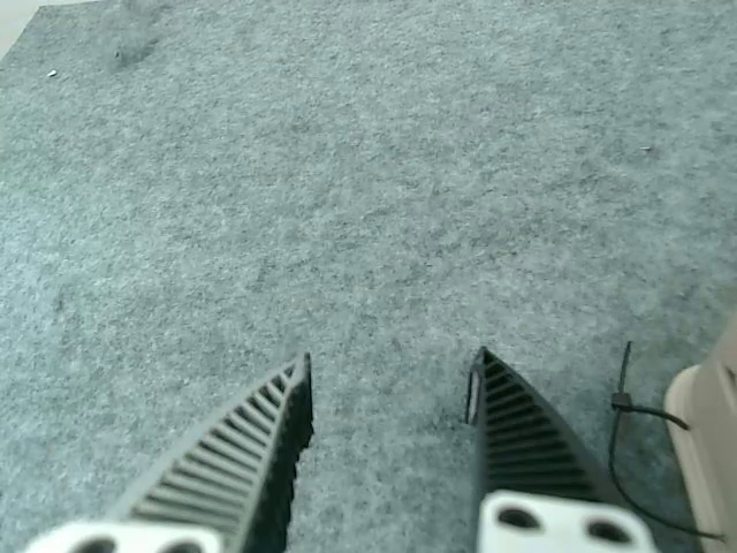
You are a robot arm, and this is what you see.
Does the point at (694,368) lie beyond 0.1 metres of the camera? Yes or no? yes
Give me the range from the camera to the point at (506,186). I need it in meters. Number only. 0.242
Camera-to-point at (530,127) range, in meters? Number only. 0.258
The point at (123,35) or the point at (471,342), farther from camera? point at (123,35)
What's the camera depth reading for the point at (370,531), in meters? Number only. 0.175
Now find how far the point at (694,368) is from the point at (506,186). I need it in meters. Number only. 0.108
